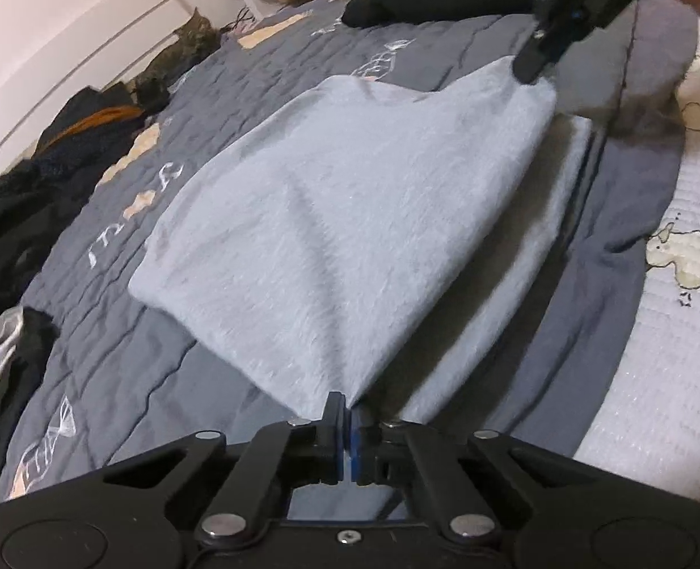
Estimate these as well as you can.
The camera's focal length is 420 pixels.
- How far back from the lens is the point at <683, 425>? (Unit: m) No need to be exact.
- It's roughly 0.14 m from the lens.
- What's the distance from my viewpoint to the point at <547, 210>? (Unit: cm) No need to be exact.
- The point at <547, 210> sits about 22 cm away.
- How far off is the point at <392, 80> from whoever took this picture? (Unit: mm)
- Around 418 mm.
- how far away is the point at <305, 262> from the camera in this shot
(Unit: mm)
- 246 mm or so.
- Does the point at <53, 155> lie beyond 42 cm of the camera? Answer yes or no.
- Yes
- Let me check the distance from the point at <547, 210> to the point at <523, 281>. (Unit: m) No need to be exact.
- They're about 0.05 m apart.
